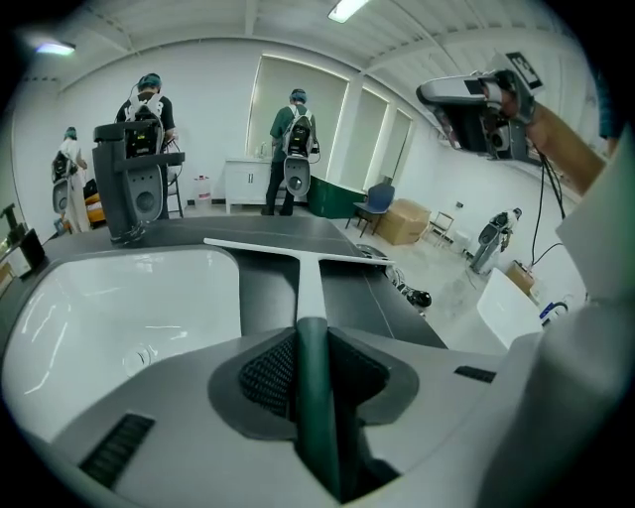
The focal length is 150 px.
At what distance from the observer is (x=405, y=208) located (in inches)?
91.79

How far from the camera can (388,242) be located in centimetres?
239.0

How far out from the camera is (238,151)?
199.5 centimetres

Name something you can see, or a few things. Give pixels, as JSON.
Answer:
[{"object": "squeegee", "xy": [312, 286]}]

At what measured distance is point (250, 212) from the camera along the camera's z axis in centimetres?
219.3

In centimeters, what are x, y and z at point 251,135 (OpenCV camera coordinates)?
(-107.0, -195.2, 196.3)

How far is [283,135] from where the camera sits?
1.492 m

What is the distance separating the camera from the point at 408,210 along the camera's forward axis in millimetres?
2289

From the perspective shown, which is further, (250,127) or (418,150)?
(418,150)

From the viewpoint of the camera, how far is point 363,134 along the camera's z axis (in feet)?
8.543

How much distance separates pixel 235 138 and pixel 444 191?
16.950 ft

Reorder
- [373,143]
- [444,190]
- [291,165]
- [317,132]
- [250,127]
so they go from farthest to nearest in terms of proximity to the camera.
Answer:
[444,190] → [373,143] → [317,132] → [250,127] → [291,165]

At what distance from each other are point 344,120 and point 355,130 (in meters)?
0.342

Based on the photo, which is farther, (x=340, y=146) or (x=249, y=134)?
(x=340, y=146)

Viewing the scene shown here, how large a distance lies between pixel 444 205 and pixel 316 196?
3829 millimetres

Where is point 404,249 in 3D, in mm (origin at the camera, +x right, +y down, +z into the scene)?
(1493, -81, 2352)

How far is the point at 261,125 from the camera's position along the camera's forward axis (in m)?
1.928

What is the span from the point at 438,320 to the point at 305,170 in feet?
7.340
